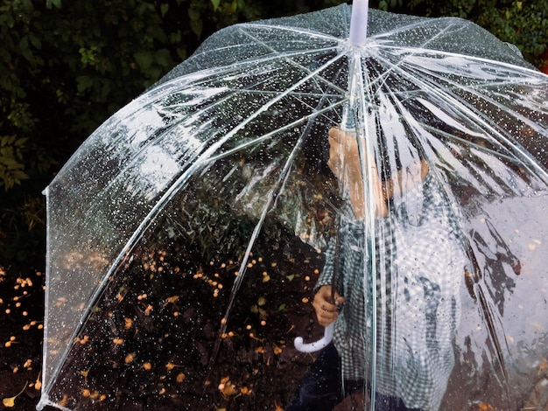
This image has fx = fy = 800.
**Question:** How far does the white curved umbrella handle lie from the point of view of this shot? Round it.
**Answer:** 1.5 m

